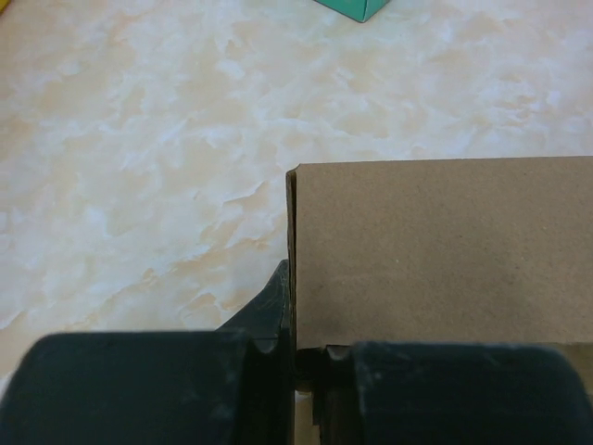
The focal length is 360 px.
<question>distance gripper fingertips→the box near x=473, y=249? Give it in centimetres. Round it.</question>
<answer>about 8 cm</answer>
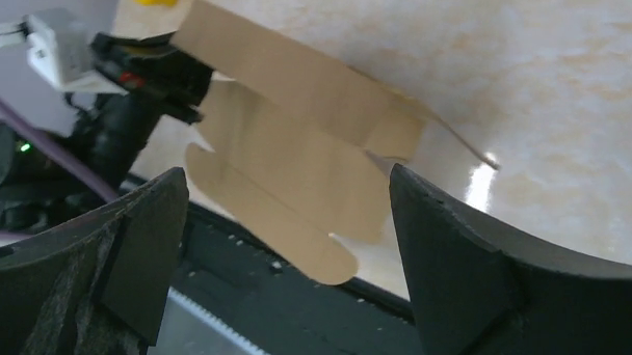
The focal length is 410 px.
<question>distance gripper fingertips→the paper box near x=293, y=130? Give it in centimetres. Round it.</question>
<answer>about 26 cm</answer>
